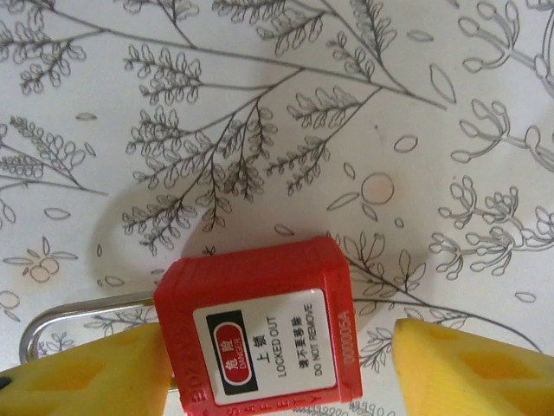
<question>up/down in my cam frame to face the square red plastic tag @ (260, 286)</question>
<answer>Move up in the image.</answer>
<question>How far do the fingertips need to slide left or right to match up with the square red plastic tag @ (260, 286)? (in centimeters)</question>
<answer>I'd say 0.6 cm to the left.</answer>
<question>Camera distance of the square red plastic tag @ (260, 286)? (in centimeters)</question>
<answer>It's 7.7 cm away.</answer>
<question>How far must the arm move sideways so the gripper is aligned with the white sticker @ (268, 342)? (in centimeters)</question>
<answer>Should be 0.4 cm to the left.</answer>
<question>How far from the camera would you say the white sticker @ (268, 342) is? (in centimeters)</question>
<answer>Roughly 8.0 cm.</answer>
